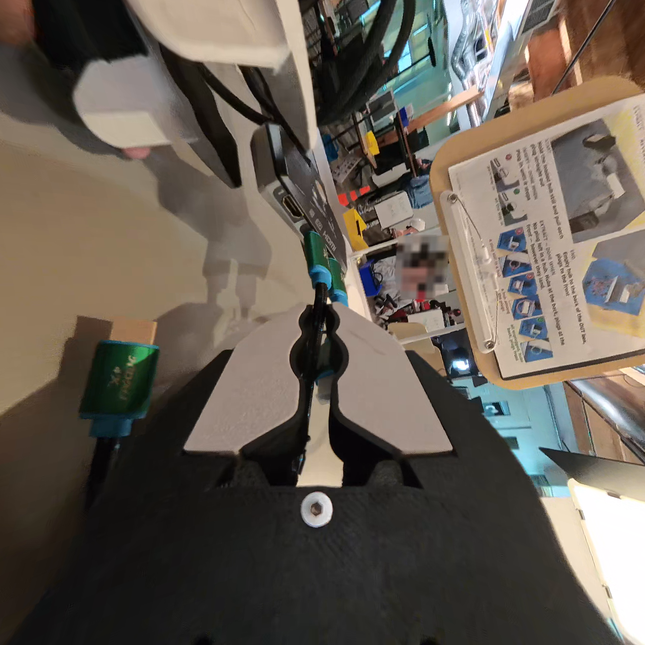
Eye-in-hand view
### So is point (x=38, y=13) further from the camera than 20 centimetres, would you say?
no

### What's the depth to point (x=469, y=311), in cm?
35.7 centimetres

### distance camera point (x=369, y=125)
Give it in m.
4.202 metres

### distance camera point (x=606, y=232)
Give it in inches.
12.5 inches

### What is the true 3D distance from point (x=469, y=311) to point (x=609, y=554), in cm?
42.5 centimetres

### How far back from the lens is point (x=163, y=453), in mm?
63 millimetres

